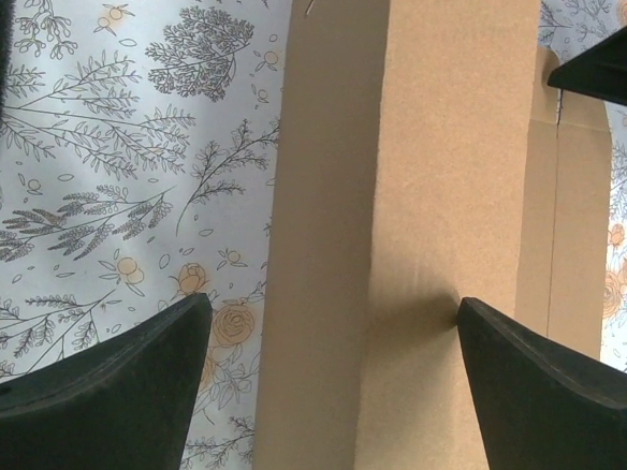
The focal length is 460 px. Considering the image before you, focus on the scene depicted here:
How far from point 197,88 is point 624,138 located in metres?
0.382

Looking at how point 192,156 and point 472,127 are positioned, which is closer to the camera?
point 472,127

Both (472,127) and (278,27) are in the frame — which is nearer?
(472,127)

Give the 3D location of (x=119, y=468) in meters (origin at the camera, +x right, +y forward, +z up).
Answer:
(-0.037, 0.090, -0.045)

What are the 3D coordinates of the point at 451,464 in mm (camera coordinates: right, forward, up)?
(46, 148, -76)

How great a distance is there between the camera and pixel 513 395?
0.098m

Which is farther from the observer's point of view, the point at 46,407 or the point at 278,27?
the point at 278,27

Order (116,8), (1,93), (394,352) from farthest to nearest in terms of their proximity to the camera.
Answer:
(116,8), (1,93), (394,352)

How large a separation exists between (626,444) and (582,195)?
393 millimetres

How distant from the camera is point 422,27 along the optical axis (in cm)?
14.5

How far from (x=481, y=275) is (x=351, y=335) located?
0.156 feet

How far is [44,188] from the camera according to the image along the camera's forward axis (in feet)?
0.894

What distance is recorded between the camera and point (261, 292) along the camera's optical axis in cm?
30.8

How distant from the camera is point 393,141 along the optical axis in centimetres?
14.1

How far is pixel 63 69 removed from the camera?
277 millimetres

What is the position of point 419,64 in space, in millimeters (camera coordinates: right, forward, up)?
(34, 144, 54)

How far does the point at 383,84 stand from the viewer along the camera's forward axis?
14.1 cm

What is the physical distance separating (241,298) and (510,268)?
19.2 cm

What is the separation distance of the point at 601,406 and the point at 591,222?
1.284 ft

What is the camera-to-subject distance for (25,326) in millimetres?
268

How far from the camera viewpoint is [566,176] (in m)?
0.387

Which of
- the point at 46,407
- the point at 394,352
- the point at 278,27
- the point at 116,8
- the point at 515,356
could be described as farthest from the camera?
the point at 278,27

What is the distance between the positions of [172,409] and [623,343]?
44.1 cm
